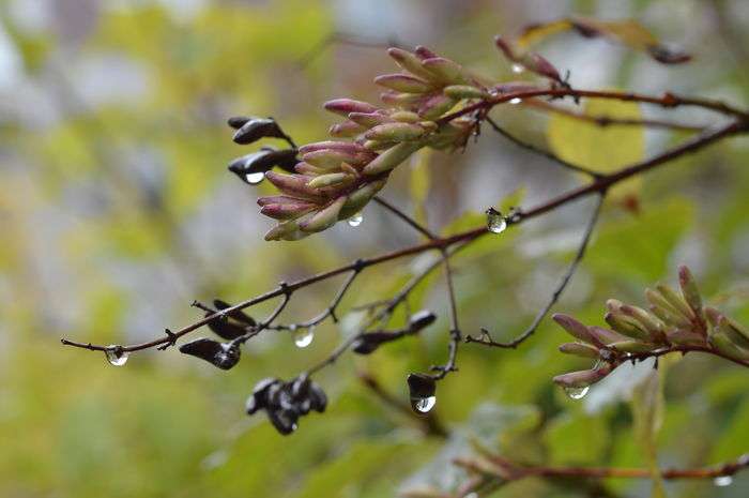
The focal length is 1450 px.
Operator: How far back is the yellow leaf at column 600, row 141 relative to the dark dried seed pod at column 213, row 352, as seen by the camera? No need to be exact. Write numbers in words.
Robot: eleven centimetres
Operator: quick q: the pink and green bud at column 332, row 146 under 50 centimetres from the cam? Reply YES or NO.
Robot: YES
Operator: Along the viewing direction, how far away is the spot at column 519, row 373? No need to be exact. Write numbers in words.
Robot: thirty-five centimetres
